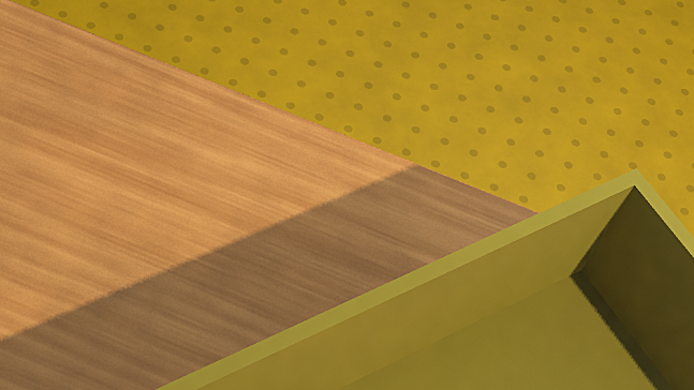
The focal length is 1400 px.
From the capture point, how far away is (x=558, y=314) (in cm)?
65.4

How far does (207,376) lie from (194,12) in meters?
1.27

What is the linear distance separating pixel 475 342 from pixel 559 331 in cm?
4.1

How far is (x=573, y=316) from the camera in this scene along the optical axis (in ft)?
2.15

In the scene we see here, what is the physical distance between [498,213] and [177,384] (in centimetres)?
22.4

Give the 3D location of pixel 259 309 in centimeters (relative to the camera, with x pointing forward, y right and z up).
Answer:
(62.9, -4.0, -5.1)

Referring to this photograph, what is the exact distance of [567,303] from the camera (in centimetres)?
65.8

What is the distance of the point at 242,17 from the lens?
1.76m

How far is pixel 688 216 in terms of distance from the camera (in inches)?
67.39

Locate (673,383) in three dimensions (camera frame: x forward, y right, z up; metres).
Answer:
(0.641, 0.149, -0.086)

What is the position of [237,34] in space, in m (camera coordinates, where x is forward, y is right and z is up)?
(1.743, -0.136, 0.200)

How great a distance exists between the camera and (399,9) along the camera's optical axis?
5.964ft

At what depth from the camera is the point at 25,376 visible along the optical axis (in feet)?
1.94

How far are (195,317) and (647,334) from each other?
0.677 ft

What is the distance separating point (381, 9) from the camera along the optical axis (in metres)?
1.81

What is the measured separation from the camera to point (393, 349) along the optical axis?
23.98 inches
